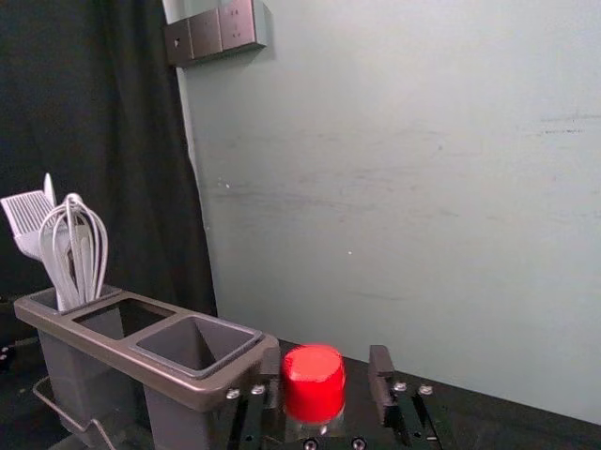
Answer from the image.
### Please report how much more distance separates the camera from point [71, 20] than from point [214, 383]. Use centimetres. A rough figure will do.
56

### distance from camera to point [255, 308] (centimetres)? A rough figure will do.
93

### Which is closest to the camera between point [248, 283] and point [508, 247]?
point [508, 247]

